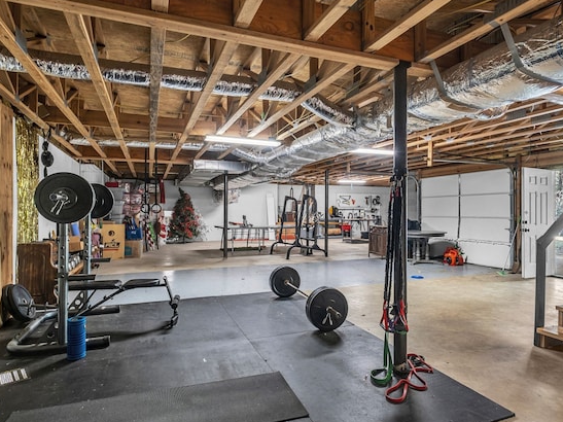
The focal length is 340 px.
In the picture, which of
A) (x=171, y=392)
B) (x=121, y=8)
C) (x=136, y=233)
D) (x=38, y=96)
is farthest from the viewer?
(x=136, y=233)

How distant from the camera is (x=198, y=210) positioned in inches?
533

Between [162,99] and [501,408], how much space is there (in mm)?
4882

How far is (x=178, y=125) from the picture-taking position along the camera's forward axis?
17.2ft

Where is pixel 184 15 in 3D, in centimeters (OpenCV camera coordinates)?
(-59, -120, 210)

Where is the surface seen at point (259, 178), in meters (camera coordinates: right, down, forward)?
(-0.56, -0.84, 8.87)

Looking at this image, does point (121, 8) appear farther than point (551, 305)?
No

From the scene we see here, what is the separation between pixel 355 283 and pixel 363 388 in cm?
354

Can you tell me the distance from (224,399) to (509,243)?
300 inches

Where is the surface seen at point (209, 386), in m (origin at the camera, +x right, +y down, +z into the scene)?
(-0.52, 1.27, 2.46)

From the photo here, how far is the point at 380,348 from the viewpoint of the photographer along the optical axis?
3.18 m

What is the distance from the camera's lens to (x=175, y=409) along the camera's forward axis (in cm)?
218

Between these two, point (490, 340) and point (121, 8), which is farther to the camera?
point (490, 340)

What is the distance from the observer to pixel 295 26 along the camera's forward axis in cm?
234

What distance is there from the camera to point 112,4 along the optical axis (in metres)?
1.96

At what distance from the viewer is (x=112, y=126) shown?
14.9 ft

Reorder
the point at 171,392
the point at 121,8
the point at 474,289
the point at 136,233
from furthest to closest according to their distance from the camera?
the point at 136,233 → the point at 474,289 → the point at 171,392 → the point at 121,8

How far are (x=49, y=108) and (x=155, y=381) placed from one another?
4.12 m

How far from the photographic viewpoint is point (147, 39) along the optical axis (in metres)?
3.10

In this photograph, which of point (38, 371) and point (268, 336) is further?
point (268, 336)

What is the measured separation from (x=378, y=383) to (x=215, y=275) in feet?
15.0

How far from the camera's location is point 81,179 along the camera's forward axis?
300 centimetres

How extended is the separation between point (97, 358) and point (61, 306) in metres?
0.58
